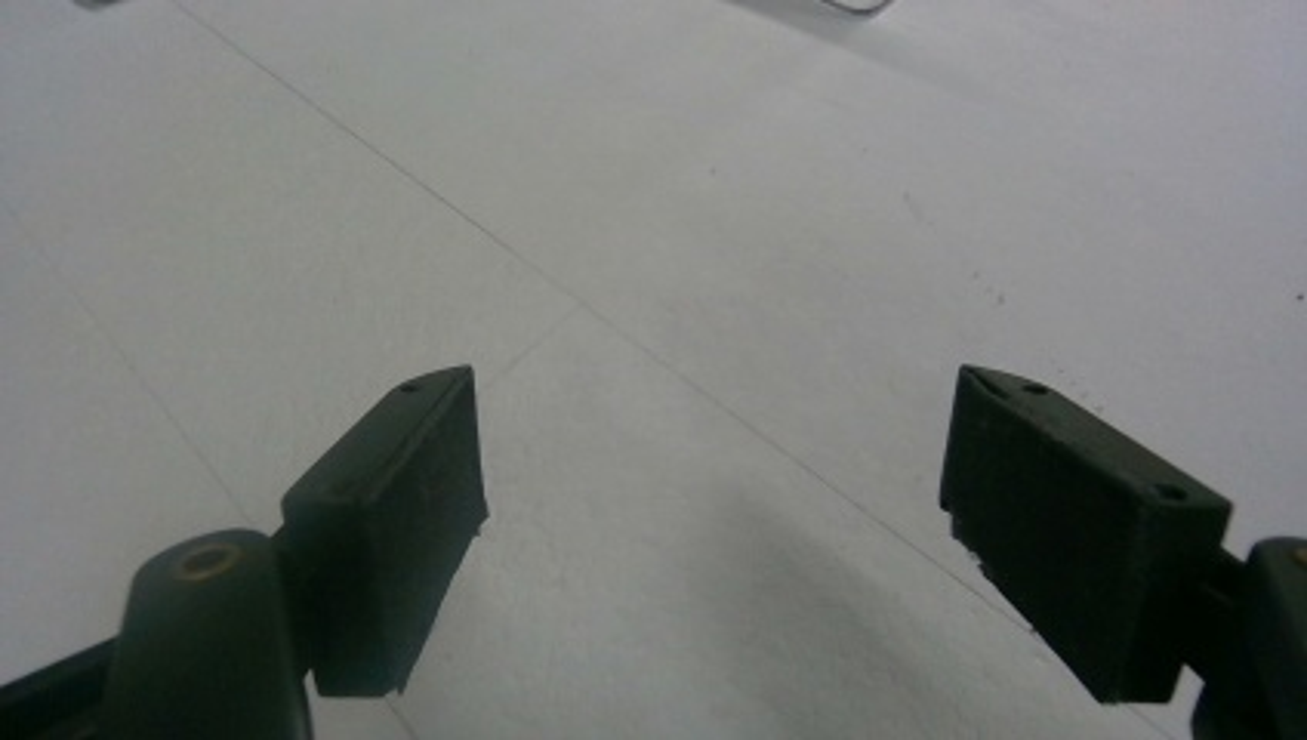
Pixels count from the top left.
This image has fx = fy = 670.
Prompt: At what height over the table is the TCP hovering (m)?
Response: 0.045 meters.

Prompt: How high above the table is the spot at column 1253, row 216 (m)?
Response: 0.000 meters.

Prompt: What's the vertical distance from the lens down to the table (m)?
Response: 0.144 meters.

